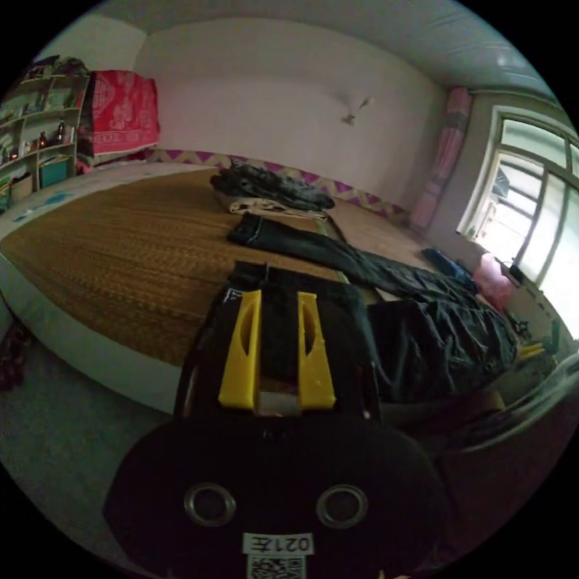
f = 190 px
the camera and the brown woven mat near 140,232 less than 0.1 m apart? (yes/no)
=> No.
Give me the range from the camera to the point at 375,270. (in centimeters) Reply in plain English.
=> In this image, the depth of the point at 375,270 is roughly 48.5 cm.
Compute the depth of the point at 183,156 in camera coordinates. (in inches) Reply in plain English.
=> Relative to the camera, the point at 183,156 sits at a depth of 60.1 in.
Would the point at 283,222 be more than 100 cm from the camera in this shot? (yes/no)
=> No.
